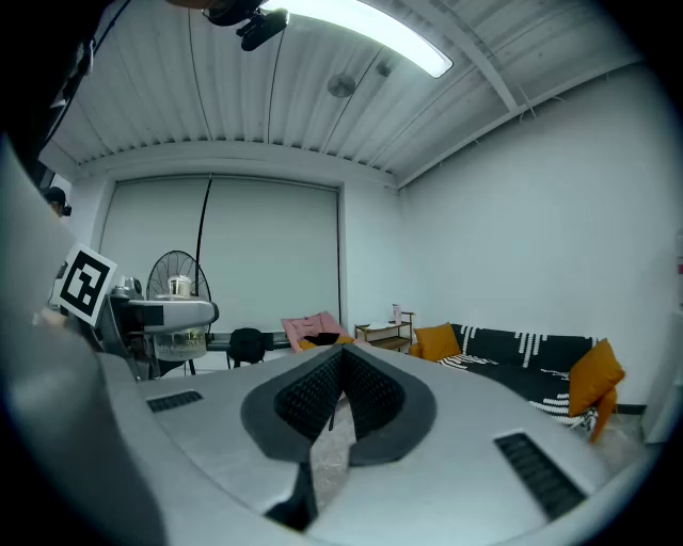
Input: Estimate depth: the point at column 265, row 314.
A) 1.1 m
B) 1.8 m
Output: B
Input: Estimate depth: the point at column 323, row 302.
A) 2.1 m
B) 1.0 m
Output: A
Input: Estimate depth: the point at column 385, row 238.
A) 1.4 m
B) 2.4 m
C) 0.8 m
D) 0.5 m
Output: B
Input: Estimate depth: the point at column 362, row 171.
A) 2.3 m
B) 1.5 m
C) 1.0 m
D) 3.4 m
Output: A
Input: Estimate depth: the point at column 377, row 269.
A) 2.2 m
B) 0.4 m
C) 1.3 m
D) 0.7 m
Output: A
